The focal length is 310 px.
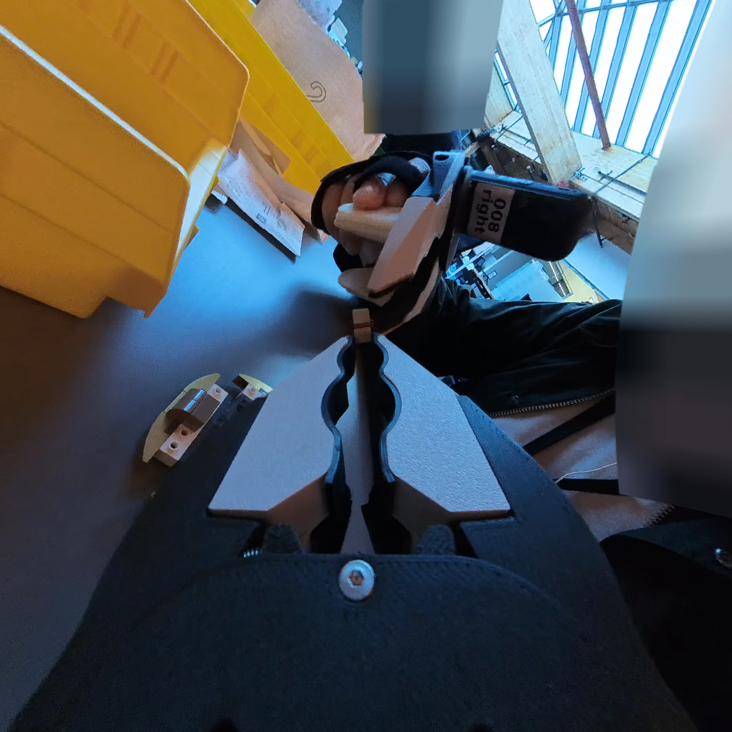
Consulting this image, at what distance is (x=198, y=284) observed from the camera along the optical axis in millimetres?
221

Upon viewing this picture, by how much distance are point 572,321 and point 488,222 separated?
0.248 m

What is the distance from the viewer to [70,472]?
0.387 feet

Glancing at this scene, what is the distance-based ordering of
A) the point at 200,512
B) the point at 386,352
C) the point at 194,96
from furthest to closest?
1. the point at 194,96
2. the point at 386,352
3. the point at 200,512

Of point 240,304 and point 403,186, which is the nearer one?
point 403,186

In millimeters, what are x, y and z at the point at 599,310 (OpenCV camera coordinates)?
(304, -72, 399)

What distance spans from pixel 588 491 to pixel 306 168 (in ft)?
1.698

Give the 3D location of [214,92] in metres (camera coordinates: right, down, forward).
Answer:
(-0.115, -0.208, 0.233)

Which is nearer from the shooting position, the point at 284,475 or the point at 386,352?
the point at 284,475

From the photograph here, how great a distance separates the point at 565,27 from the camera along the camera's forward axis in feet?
16.269

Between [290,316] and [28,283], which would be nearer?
[28,283]

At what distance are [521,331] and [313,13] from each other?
4.798 feet

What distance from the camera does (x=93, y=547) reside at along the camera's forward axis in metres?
0.112

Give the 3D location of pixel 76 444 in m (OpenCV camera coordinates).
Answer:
(-0.116, 0.032, 0.124)

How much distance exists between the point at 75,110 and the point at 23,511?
0.413ft

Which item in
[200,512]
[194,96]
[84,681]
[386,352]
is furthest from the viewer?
[194,96]

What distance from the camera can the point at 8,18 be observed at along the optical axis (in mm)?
190

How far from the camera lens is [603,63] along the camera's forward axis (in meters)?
4.914

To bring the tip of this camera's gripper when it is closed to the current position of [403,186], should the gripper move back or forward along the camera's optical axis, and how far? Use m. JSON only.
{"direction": "forward", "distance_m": 0.041}

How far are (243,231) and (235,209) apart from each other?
0.032 m

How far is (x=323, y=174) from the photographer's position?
43.0 centimetres

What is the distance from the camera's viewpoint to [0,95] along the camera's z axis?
0.263 feet

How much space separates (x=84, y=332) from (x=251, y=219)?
234 mm

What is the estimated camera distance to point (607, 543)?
10.51 inches

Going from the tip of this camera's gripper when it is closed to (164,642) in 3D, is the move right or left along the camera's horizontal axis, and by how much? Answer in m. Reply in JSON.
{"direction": "left", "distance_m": 0.028}

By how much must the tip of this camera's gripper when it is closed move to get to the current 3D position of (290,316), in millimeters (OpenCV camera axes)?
(-71, -33, 139)

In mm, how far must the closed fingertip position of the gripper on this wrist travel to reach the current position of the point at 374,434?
157
